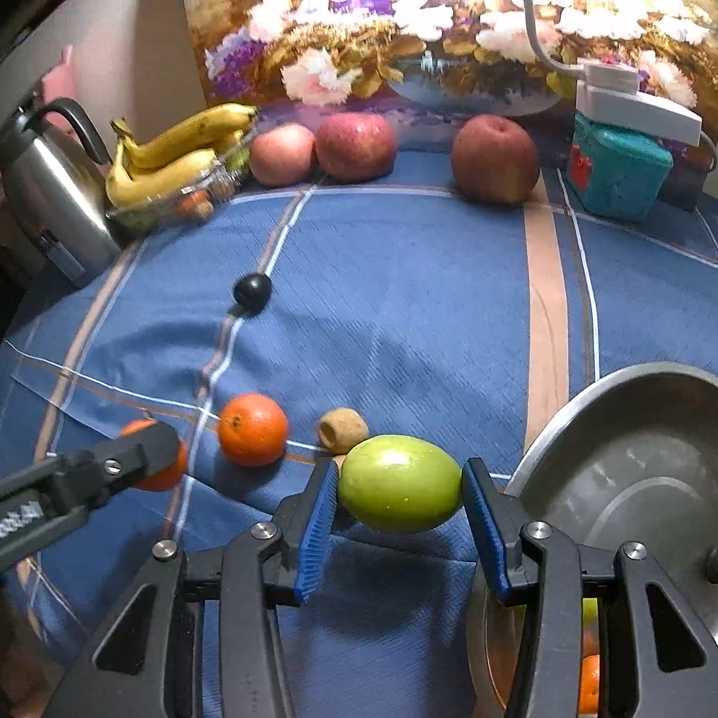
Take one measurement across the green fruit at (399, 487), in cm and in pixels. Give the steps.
Real size ~ 3.6 cm
Opposite edges: (399, 434), (399, 532)
Size in pixels = 532 - 434 = 98 px
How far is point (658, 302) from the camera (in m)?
0.20
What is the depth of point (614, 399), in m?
0.15
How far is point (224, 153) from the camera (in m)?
0.25
